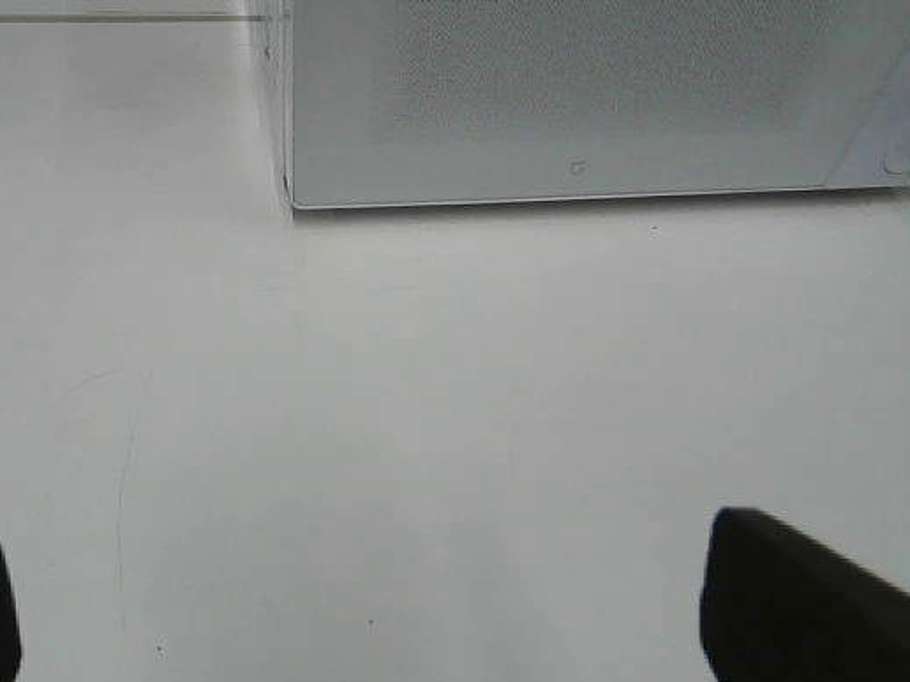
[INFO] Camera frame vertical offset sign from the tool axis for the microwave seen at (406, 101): up
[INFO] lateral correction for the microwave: right
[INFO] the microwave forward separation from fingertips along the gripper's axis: 39.5 cm
